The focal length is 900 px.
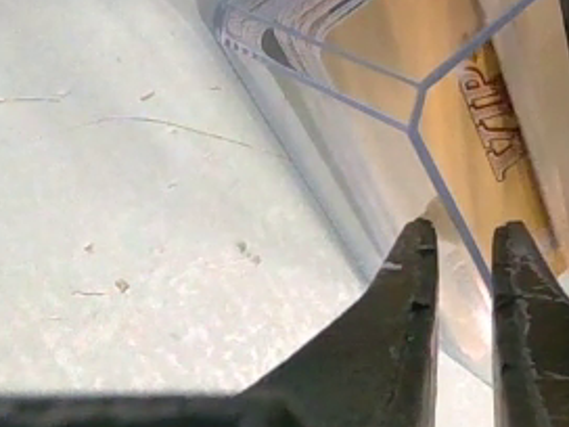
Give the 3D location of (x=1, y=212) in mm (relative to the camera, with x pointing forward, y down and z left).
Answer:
(166, -1, 46)

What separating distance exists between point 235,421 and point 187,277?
0.509 feet

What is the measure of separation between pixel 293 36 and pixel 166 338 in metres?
0.07

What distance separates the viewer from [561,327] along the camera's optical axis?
0.313 ft

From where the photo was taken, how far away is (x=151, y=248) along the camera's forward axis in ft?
0.60

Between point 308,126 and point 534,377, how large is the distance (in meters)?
0.11

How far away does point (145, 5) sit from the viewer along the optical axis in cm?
16.4

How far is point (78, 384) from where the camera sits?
18.6cm

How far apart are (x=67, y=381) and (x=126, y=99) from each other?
55 millimetres

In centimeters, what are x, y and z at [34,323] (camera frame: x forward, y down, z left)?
(17.7, 1.9, 4.3)

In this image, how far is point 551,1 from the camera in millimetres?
148

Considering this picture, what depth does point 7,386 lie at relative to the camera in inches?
7.04

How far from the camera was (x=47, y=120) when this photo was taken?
0.537 feet

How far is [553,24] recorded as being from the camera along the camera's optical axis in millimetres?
150

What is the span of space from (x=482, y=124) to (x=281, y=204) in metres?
0.05

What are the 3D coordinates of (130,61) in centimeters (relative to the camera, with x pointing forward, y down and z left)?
(16.7, -2.7, 2.6)

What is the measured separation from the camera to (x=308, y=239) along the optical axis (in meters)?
0.20
